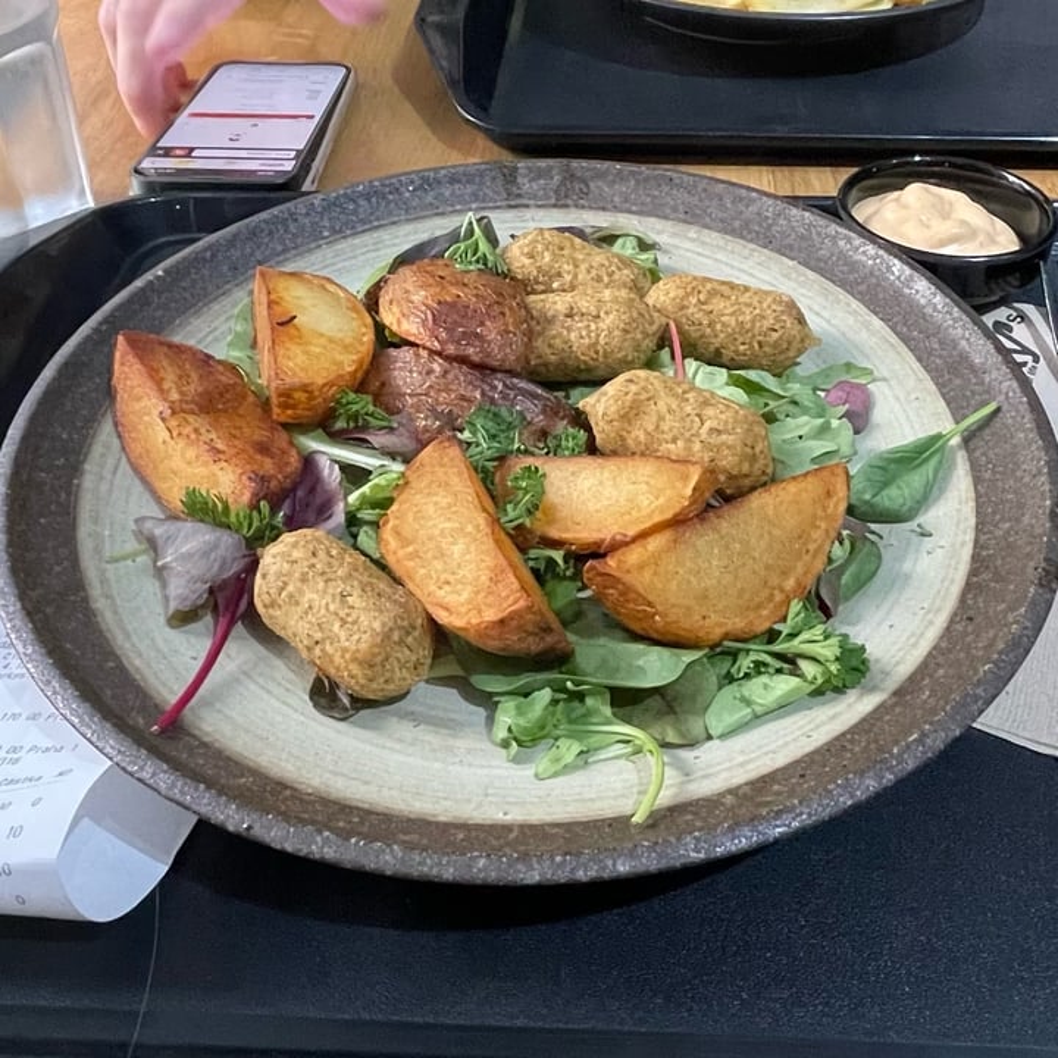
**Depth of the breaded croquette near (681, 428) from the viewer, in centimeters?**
49.7cm

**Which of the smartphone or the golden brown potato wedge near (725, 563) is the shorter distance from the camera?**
The golden brown potato wedge

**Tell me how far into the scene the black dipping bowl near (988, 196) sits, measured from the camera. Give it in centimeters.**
66.4cm

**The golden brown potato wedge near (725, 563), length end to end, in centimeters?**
6.5cm

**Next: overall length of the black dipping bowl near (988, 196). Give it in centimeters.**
7.5cm

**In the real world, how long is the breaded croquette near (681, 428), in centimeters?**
5.3cm

